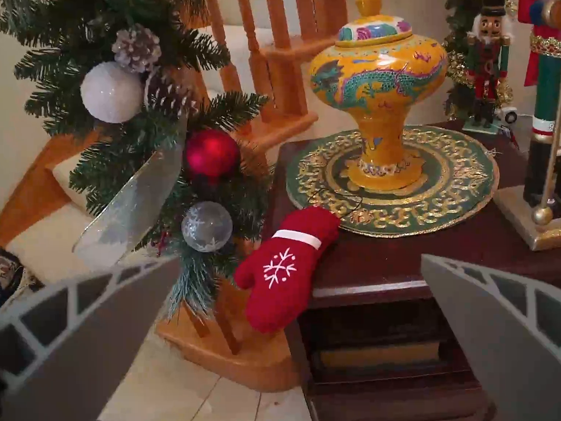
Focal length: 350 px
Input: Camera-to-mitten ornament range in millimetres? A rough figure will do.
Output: 298 millimeters
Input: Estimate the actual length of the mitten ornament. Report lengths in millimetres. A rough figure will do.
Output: 122 millimeters
